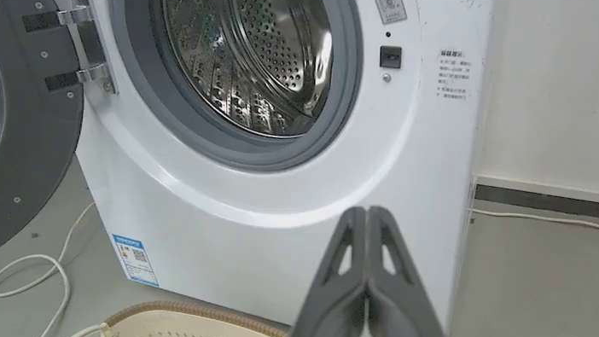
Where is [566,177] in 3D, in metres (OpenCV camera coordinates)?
(0.602, 0.018, 0.877)

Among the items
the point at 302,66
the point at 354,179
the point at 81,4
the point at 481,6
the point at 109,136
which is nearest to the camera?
the point at 481,6

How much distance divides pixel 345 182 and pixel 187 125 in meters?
0.241

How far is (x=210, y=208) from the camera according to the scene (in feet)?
2.094

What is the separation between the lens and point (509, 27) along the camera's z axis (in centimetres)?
79.8

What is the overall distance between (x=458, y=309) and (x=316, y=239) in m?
0.342

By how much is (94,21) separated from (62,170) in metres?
0.201

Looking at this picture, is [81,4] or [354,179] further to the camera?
[81,4]

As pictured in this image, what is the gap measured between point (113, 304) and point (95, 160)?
296 mm

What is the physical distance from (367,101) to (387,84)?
0.031m

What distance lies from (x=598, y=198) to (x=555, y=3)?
0.436m

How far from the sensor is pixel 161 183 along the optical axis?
2.146 feet

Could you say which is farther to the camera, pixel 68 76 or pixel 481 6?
pixel 68 76

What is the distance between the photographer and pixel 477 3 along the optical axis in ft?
1.158

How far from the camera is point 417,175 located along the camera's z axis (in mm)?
451

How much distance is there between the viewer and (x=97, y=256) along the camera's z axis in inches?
37.91

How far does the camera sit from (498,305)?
713 millimetres

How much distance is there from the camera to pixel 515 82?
841 millimetres

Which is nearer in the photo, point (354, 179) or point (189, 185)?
point (354, 179)

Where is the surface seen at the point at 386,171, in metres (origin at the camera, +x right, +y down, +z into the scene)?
(0.099, 0.003, 0.471)

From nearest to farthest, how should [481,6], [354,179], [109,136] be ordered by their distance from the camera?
[481,6] < [354,179] < [109,136]

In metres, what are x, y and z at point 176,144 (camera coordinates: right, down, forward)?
(-0.174, -0.034, 0.630)

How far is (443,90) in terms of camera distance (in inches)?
15.65
